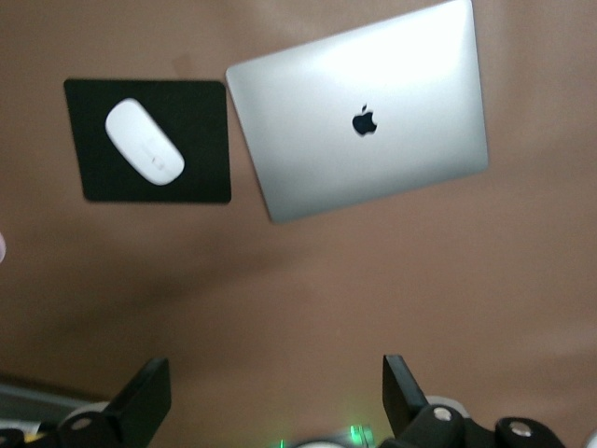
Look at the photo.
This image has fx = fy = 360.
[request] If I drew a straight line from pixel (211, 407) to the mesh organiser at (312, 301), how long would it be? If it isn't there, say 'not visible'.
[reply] not visible
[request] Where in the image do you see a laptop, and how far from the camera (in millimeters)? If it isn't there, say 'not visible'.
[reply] (359, 121), 463 millimetres
